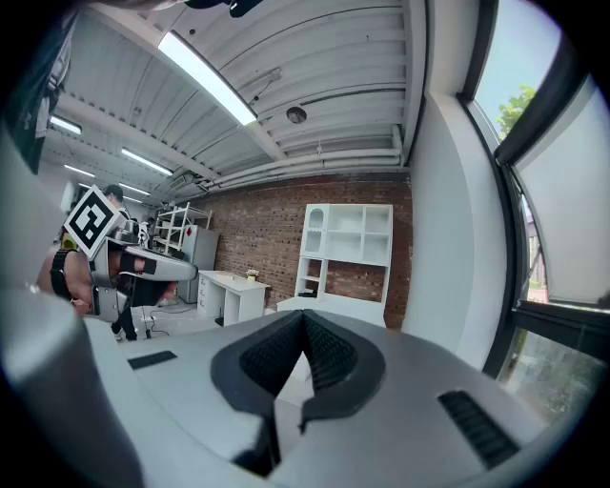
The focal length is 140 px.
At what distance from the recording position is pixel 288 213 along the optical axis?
222.7 cm

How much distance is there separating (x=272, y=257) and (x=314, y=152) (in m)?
1.84

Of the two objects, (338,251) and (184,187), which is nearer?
(338,251)

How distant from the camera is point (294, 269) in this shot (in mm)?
2025

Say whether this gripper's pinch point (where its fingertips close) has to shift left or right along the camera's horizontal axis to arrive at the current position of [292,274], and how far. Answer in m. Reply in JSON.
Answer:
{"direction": "left", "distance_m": 0.196}

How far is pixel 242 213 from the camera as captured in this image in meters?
2.64

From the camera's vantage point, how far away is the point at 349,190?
1914mm

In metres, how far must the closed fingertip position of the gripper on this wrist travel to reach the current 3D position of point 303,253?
1.58

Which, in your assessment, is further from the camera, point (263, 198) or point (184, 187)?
point (184, 187)

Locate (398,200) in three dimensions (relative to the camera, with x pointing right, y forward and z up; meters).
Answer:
(1.198, 1.629, 0.500)

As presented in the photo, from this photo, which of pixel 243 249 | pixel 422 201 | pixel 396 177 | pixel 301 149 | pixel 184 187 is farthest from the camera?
pixel 184 187

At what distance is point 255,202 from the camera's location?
2549 mm

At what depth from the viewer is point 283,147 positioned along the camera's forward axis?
2.05 m

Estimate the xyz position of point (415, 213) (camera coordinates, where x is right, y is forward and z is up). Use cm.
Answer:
(130.1, 145.6, 31.5)

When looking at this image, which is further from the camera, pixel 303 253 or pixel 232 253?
pixel 232 253

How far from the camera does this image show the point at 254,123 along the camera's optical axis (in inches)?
58.50

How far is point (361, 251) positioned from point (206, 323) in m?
2.35

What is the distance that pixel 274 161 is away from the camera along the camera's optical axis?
7.832ft

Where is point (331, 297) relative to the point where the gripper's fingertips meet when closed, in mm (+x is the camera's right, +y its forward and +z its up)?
(313, 1552, -662)

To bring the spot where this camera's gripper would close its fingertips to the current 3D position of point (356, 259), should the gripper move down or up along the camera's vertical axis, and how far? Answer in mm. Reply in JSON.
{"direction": "down", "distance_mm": 161}

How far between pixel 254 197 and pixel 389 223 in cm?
232.0

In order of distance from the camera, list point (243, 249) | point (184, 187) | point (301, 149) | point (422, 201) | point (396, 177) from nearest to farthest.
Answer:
point (422, 201) < point (396, 177) < point (301, 149) < point (243, 249) < point (184, 187)

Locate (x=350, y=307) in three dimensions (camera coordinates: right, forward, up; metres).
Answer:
(0.479, 1.433, -0.740)

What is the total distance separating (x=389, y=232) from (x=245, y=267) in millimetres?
2265

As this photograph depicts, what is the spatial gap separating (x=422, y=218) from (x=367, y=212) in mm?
609

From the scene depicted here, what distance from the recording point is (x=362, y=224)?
1475 mm

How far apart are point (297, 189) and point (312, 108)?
118.8 cm
